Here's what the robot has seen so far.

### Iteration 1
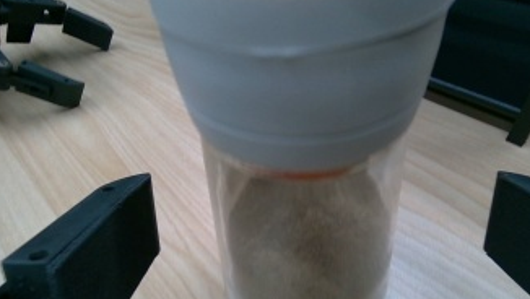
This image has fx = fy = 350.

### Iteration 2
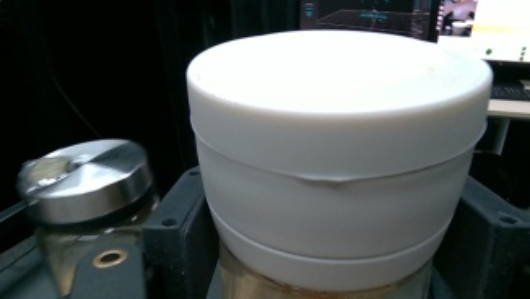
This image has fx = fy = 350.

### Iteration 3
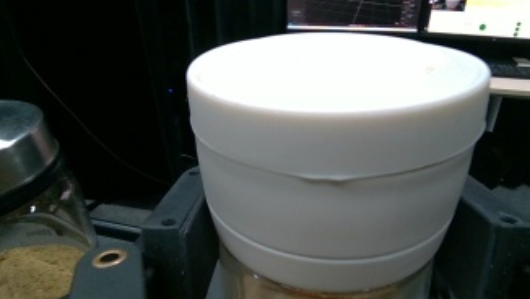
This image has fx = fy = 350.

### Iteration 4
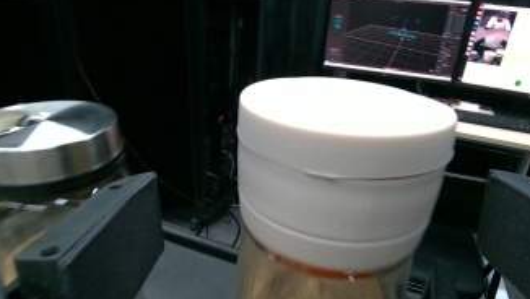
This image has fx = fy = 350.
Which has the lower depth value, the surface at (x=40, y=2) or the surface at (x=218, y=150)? surface at (x=40, y=2)
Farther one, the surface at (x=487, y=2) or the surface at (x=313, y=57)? surface at (x=313, y=57)
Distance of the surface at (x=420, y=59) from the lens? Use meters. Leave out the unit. 1.716
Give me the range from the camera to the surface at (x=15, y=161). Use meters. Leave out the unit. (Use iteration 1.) 0.181
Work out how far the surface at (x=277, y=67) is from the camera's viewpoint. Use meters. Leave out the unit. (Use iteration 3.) 0.069
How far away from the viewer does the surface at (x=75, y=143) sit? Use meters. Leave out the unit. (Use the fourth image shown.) 0.202
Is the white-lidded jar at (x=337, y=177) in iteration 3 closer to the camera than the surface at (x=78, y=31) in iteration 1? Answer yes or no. Yes
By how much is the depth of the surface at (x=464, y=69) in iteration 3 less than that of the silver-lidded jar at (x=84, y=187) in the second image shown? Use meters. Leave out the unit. 0.151
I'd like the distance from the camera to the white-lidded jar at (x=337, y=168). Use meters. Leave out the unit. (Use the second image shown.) 0.053
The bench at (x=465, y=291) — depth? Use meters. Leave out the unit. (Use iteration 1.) 0.115
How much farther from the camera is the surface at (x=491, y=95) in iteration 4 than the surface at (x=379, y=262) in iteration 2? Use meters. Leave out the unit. 1.619
